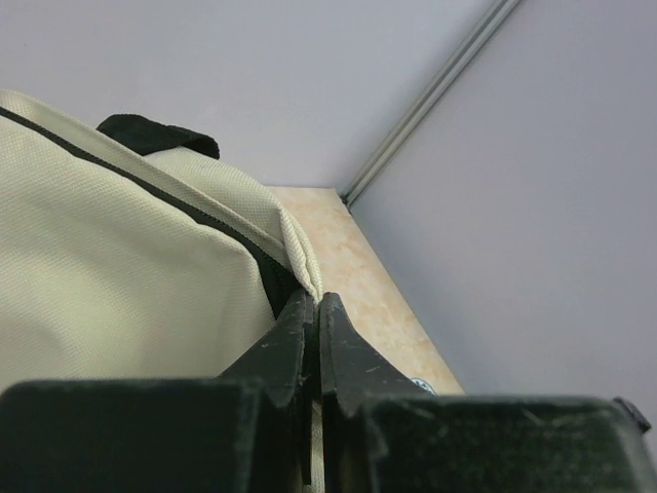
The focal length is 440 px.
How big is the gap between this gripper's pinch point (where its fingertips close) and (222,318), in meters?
0.033

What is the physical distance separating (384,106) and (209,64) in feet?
1.196

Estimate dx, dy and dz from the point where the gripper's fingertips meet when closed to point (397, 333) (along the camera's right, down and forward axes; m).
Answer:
(0.126, 0.134, 0.639)

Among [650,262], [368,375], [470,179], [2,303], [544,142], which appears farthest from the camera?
[470,179]

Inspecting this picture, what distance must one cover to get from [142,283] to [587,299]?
0.722 meters

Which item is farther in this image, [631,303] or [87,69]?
[631,303]

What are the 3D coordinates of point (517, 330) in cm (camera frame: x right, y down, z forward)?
(33.0, 14.6, 77.9)

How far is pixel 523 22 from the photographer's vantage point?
2.430 feet

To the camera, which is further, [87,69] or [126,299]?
[87,69]

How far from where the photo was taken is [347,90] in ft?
2.473

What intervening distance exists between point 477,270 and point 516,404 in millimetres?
834

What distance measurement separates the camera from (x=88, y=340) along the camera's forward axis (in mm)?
154

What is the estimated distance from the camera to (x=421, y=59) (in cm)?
77.9

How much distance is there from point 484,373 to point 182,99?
0.694 metres

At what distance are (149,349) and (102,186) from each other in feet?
0.196

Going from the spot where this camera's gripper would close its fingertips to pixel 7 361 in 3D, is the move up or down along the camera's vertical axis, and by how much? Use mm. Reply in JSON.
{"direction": "down", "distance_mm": 21}

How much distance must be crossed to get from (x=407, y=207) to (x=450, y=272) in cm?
16.2

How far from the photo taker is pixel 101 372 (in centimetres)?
15.5

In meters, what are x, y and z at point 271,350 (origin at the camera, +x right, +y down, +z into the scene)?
(-0.012, 0.022, 0.092)

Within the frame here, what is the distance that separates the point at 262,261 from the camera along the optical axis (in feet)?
0.476

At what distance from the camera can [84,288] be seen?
0.153 metres

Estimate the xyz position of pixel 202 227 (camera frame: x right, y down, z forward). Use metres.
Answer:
(-0.041, -0.006, 0.144)

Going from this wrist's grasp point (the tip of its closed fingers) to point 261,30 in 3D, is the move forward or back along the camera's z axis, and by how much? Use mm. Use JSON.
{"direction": "forward", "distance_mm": 430}

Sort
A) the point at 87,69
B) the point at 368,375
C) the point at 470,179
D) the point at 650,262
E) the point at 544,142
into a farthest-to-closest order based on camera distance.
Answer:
the point at 470,179 > the point at 544,142 > the point at 650,262 > the point at 87,69 > the point at 368,375

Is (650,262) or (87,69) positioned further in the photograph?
(650,262)

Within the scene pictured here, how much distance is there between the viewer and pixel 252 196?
14.6 centimetres

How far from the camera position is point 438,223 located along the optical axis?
87.8 cm
